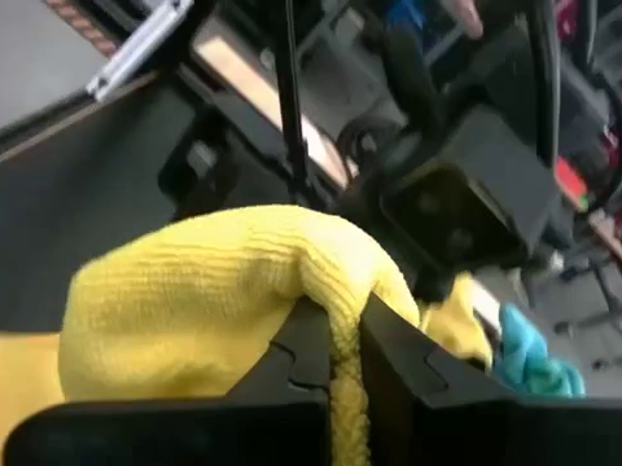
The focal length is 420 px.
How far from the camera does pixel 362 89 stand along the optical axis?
280.5 centimetres

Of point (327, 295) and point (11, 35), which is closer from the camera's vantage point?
point (327, 295)

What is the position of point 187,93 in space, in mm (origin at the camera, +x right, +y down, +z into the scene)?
(-154, -173, 519)

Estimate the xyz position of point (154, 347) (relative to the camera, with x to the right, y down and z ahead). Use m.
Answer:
(-0.042, 0.031, 0.112)

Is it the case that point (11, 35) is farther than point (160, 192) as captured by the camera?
Yes

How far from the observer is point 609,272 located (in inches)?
139.40

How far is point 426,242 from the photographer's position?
169 mm

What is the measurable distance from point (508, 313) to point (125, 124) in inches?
19.63

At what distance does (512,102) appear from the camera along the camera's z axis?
187 millimetres

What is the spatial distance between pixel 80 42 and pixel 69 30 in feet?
0.18

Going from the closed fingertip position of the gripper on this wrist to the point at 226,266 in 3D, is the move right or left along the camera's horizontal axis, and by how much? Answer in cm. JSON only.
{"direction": "left", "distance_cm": 2.9}

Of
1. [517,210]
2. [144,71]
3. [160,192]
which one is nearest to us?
[517,210]

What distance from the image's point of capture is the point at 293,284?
0.10 metres

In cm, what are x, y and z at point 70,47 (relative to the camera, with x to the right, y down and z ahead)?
(-86.3, -66.8, 148.3)

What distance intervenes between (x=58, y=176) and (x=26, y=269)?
0.09 m

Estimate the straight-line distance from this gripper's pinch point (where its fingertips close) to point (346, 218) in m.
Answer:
0.07

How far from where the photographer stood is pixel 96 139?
39.4 centimetres

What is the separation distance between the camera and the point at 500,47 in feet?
0.61

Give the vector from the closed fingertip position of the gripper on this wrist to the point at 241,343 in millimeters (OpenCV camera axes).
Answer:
(-26, 9, -1)

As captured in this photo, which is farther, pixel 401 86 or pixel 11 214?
pixel 11 214

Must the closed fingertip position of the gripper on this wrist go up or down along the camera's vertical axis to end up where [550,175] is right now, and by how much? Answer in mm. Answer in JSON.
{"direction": "up", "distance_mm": 41}

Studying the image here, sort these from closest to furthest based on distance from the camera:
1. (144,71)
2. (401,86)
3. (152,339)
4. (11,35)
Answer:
1. (152,339)
2. (401,86)
3. (144,71)
4. (11,35)

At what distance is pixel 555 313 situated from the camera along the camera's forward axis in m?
3.42

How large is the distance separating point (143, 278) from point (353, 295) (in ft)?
0.18

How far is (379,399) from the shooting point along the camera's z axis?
74mm

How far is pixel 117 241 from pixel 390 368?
340 mm

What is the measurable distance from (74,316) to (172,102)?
426 mm
